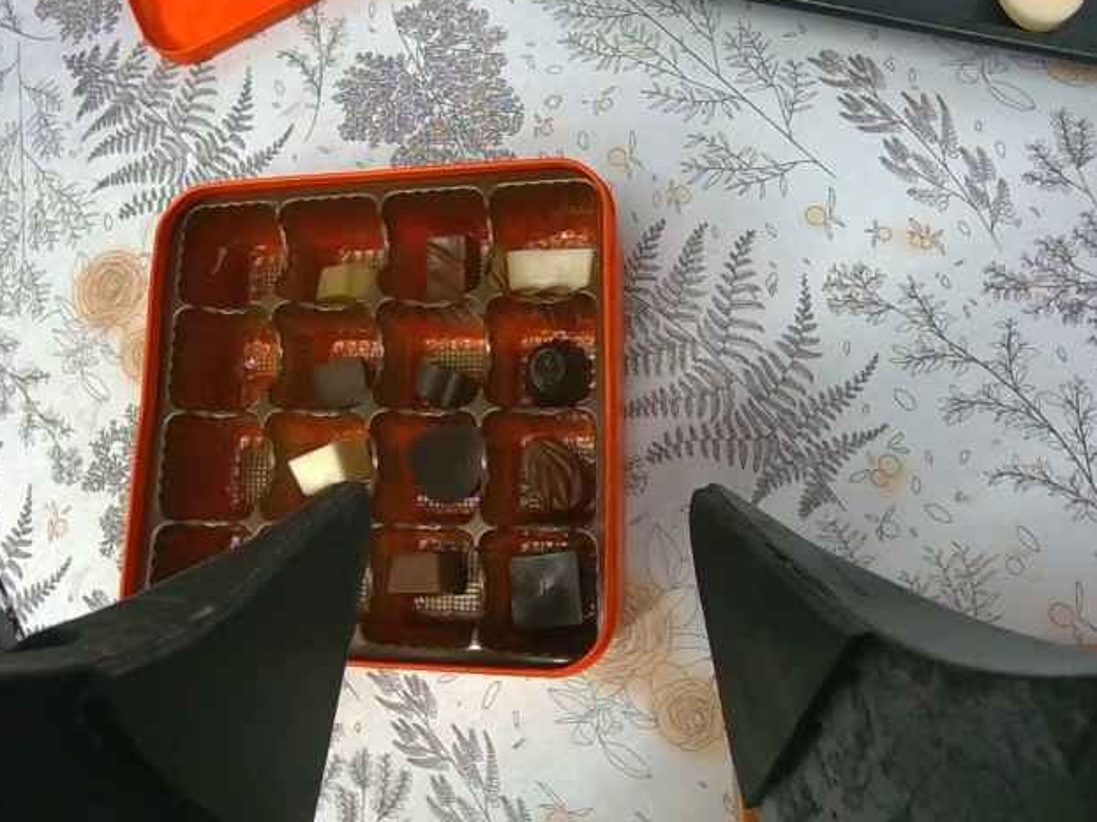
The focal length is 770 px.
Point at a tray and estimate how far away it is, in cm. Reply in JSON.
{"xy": [242, 328], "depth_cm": 32.9}
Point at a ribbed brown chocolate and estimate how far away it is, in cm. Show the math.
Location: (554, 473)
Endpoints: (528, 442), (583, 508)
Size in pixels = √((583 - 528)² + (508 - 442)²) = 86 px
Real size ≈ 3.4 cm
Distance = focal length × real size / size in pixels = 770 × 3.4 / 86 = 30.4 cm
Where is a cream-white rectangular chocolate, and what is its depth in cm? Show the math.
Location: (335, 464)
Endpoints: (295, 477), (369, 454)
Size in pixels = √((369 - 295)² + (477 - 454)²) = 77 px
Real size ≈ 3.1 cm
Distance = focal length × real size / size in pixels = 770 × 3.1 / 77 = 31.0 cm
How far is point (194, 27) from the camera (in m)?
0.389
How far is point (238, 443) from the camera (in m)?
0.319
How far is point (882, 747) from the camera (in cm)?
6.8
